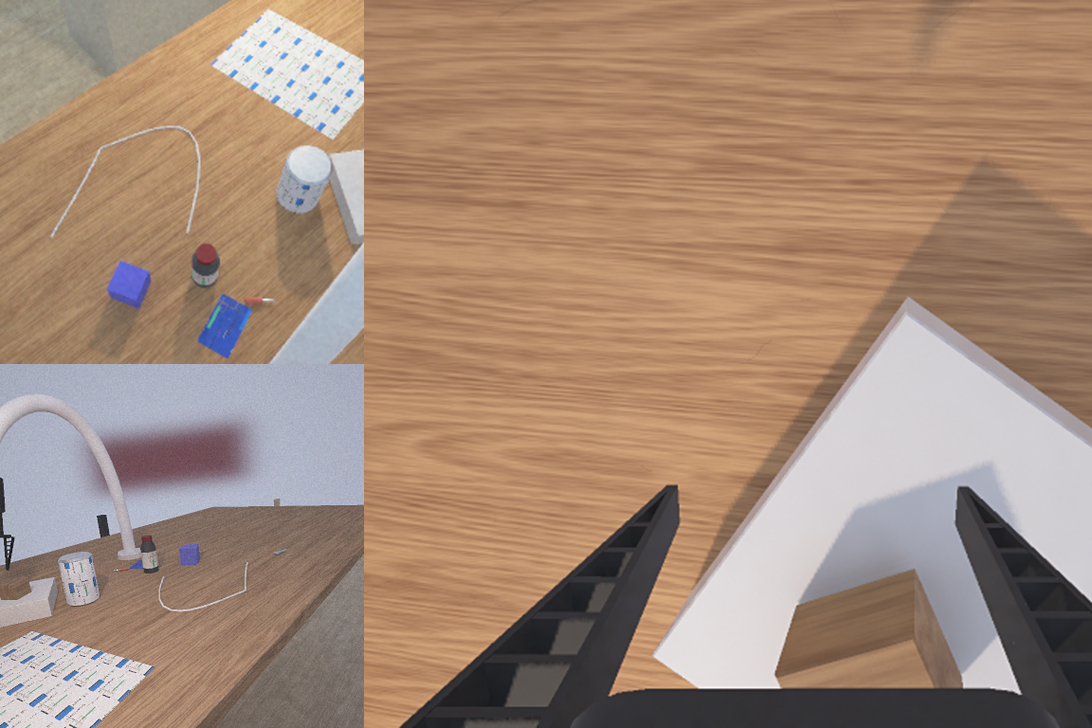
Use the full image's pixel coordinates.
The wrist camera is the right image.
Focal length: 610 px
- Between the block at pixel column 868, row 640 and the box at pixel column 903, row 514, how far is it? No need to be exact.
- 0.04 m
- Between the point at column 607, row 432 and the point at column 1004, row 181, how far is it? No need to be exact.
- 0.18 m
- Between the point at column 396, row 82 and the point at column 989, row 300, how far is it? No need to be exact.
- 0.24 m
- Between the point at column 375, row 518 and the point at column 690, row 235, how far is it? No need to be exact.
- 0.20 m
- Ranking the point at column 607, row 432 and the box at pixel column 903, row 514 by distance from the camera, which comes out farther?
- The point at column 607, row 432
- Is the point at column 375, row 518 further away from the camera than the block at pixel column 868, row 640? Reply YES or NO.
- YES
